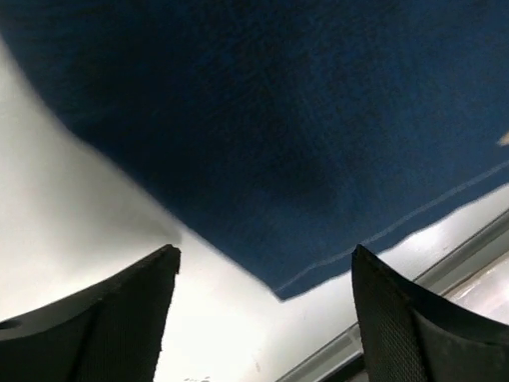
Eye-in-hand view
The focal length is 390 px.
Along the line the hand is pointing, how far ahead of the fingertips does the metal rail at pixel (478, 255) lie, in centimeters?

About 5.9 cm.

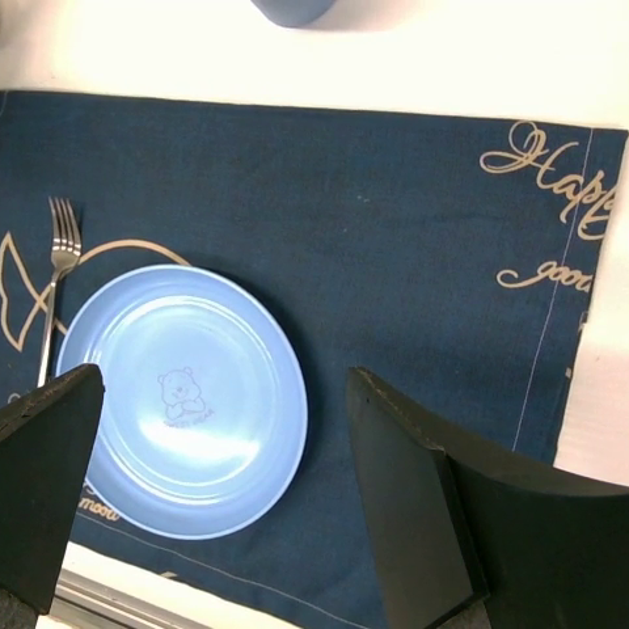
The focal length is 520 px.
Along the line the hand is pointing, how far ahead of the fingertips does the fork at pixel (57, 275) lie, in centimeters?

About 21.0 cm.

